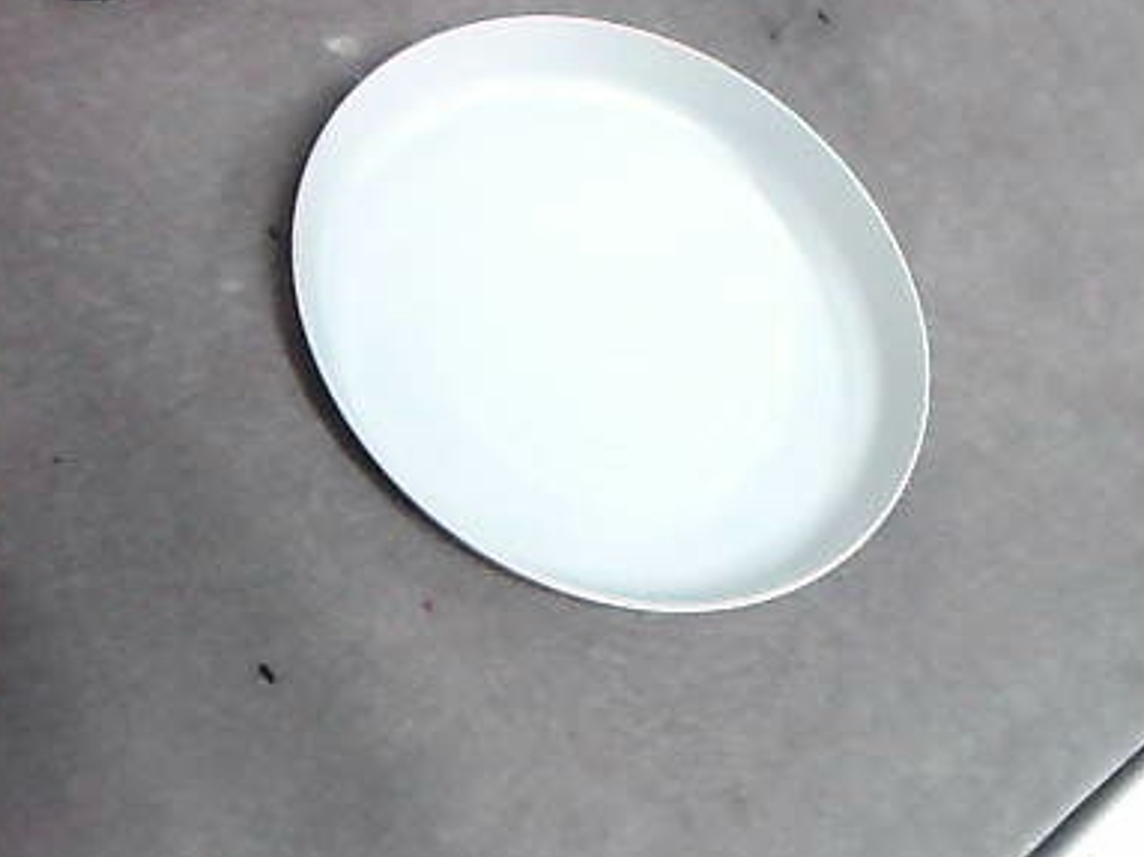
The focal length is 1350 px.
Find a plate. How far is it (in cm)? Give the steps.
Location: (604, 306)
Edges: (335, 108), (882, 518)
Apparent size = sqrt((882 - 335)^2 + (518 - 108)^2) = 684 px
Real size: about 18.9 cm
Distance = focal length * real size / apparent size = 1350 * 18.9 / 684 = 37.3 cm
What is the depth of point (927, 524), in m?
0.411
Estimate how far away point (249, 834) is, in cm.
31.0
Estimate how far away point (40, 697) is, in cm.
30.4
